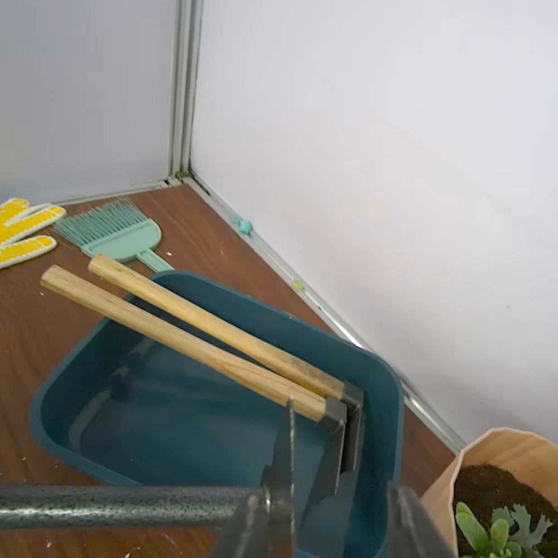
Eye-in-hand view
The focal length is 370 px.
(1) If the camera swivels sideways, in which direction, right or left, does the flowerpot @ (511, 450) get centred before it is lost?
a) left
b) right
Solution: b
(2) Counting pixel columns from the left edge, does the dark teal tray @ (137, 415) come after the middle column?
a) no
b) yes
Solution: a
